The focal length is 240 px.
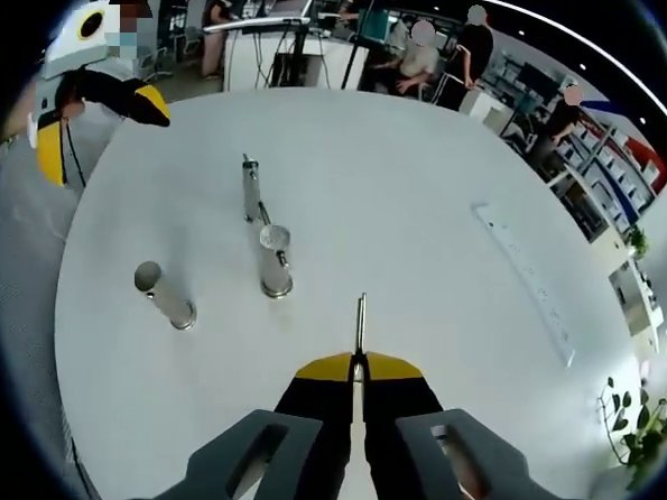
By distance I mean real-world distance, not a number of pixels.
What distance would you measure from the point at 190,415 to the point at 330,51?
7.211 feet

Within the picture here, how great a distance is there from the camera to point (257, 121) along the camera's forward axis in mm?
339

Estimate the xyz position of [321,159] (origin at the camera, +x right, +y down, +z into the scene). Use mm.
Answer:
(-17, -121, 303)

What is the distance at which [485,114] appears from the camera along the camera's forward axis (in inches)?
99.28

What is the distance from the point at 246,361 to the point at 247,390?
2.2cm

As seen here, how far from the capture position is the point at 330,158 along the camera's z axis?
1.013 feet

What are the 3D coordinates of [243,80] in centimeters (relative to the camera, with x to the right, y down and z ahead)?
(-74.7, -136.2, 145.9)

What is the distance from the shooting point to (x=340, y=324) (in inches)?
7.19

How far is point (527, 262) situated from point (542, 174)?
4820 mm

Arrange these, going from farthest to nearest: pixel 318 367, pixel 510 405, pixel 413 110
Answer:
1. pixel 413 110
2. pixel 510 405
3. pixel 318 367

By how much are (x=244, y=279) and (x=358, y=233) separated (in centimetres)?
11.9

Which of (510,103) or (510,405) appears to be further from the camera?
(510,103)

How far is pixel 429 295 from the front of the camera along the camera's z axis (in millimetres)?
215

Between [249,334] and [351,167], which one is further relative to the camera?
[351,167]

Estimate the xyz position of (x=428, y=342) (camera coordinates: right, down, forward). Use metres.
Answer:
(0.083, 0.082, 0.186)

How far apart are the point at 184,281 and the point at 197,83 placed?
3672mm

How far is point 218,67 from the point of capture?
97.62 inches

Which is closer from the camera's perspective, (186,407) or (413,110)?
(186,407)

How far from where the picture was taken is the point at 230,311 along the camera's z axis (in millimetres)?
169

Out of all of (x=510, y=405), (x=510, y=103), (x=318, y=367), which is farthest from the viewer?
(x=510, y=103)

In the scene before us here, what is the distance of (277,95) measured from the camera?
1.384 ft

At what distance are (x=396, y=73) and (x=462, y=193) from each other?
94.97 inches

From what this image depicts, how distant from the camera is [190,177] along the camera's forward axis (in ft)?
0.786
